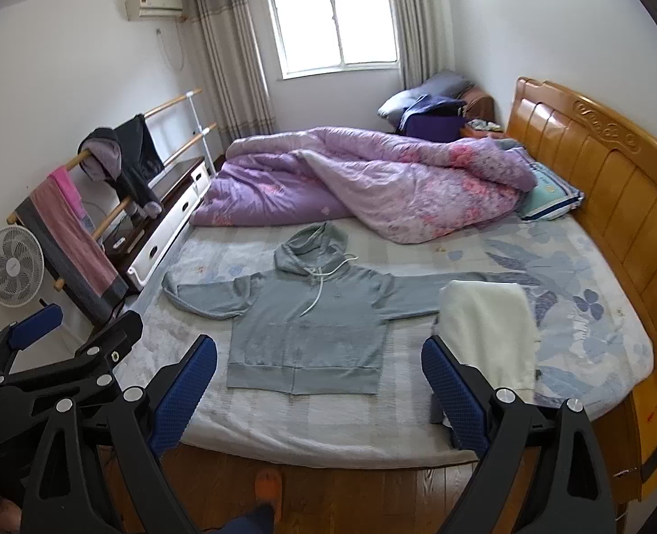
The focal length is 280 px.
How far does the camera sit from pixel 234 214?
1200 mm

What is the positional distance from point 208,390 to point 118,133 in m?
1.813

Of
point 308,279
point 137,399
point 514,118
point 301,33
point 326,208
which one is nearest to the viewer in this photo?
point 137,399

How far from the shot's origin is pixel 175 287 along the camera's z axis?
967 millimetres

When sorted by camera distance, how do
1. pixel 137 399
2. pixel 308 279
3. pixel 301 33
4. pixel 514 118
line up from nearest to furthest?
pixel 137 399 < pixel 308 279 < pixel 514 118 < pixel 301 33

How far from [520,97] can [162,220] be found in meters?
2.794

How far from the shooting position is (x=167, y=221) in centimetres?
189.5

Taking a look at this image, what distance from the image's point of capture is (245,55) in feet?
7.835

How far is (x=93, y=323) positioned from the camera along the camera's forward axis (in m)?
1.257

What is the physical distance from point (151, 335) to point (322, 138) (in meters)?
1.407

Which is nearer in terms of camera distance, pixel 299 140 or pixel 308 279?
pixel 308 279

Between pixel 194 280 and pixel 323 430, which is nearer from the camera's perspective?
pixel 323 430

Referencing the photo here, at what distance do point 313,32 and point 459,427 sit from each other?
11.948 feet

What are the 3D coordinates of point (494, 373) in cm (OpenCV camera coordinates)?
(36.6, 23.4, 49.5)

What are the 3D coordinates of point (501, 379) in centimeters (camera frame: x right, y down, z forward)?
(38.7, 25.1, 49.1)

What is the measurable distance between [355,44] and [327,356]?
337.0 cm

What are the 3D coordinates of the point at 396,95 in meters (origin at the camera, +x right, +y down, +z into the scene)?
(0.770, -1.886, 2.562)

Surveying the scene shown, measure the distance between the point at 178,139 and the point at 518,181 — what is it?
306.9cm

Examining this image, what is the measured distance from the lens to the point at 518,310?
55.8cm

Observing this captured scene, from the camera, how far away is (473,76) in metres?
2.056

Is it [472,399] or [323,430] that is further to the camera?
[323,430]

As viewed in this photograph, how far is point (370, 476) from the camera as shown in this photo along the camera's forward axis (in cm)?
82.8

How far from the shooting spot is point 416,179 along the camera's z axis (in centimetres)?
108.4
